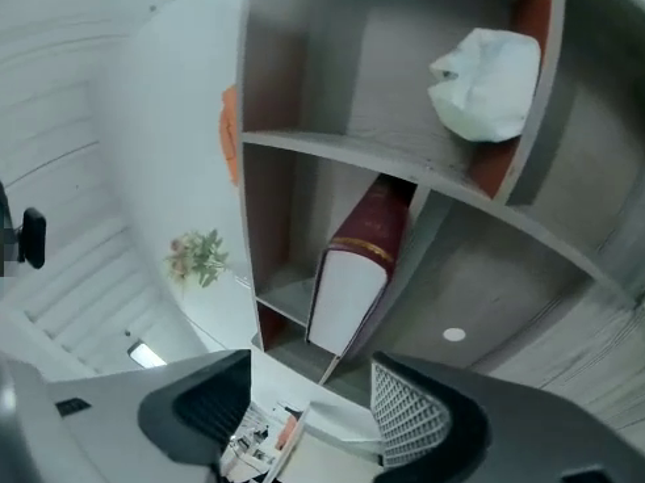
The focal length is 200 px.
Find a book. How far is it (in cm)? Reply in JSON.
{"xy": [357, 261], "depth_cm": 12.0}
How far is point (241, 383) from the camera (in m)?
0.082
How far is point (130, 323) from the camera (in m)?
1.742
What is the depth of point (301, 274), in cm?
48.6
